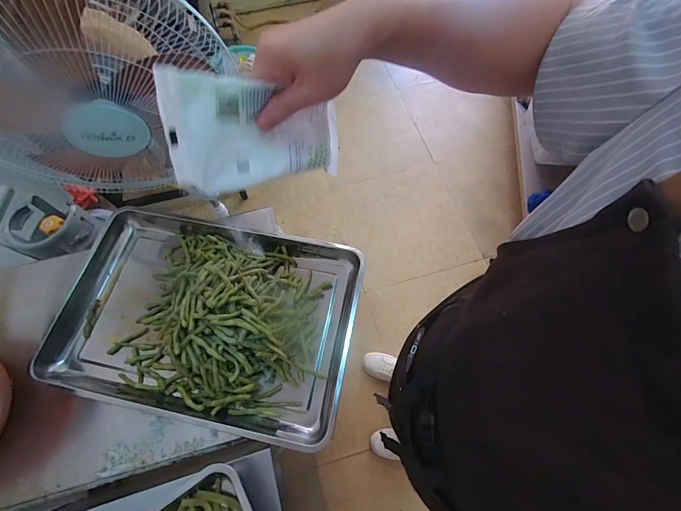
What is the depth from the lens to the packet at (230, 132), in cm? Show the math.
Edges: (163, 129), (336, 129)
True span across the view ~ 16.7 cm
Span in pixels = 336 - 163 = 173 px
Focal length ~ 320 px
Depth = focal length * true span / span in pixels = 320 * 16.7 / 173 = 30.9 cm
